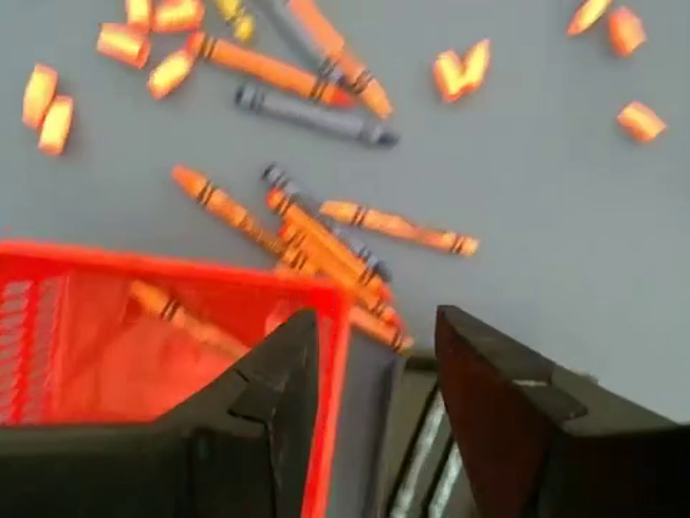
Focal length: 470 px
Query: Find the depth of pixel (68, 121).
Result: 9.0 in.
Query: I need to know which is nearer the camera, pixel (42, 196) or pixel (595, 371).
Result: Pixel (42, 196).
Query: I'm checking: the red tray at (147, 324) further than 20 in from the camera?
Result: No.
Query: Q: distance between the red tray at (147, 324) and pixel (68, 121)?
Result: 4.3 in.
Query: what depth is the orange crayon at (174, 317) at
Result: 9.5 in.
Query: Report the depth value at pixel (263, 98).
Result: 9.7 in.
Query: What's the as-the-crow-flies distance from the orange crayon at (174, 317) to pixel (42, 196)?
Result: 3.5 in.
